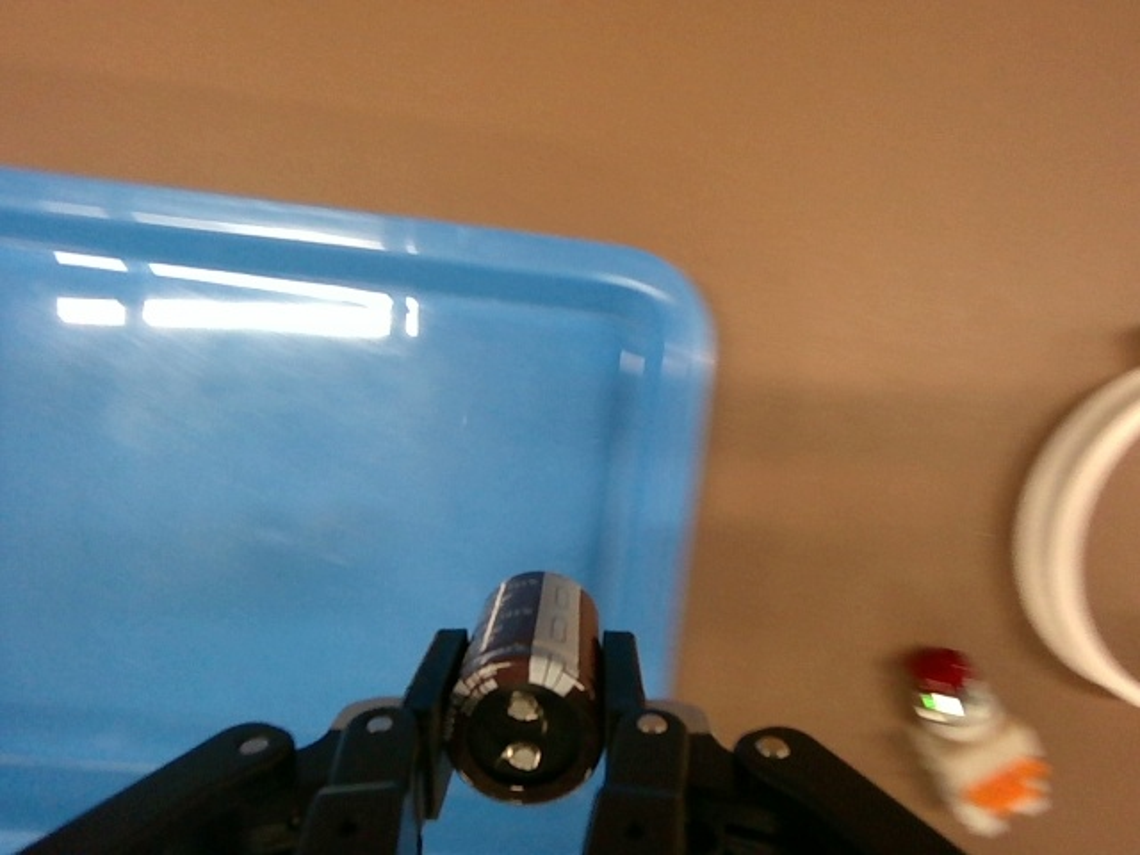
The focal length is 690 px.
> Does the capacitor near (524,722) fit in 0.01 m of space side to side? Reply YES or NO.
NO.
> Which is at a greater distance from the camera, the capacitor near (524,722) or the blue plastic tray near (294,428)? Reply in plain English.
Farther: the blue plastic tray
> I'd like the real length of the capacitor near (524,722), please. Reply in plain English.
0.050 m end to end.
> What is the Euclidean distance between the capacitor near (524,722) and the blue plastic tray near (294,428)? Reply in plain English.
The distance is about 0.198 m.
